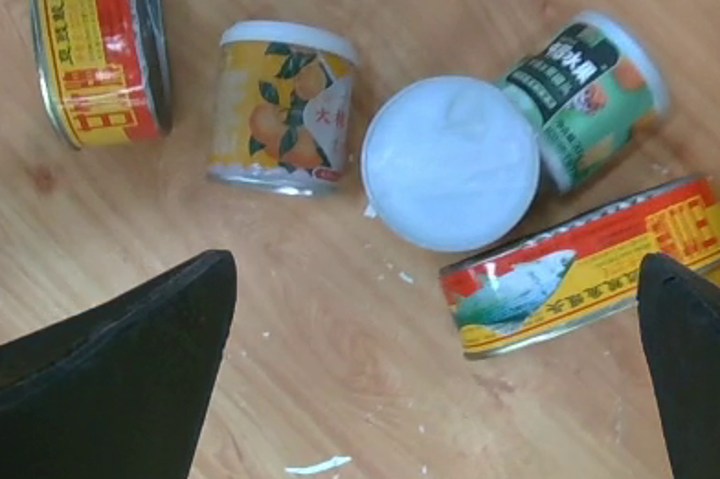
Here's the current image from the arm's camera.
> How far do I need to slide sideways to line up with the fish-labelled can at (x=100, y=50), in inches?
Just about 6 inches left.
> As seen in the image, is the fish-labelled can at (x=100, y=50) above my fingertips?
Yep.
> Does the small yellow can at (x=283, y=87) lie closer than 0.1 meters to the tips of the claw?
nope
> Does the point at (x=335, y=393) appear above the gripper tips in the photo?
Nope.
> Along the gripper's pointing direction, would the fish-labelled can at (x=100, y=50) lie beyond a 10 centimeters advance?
yep
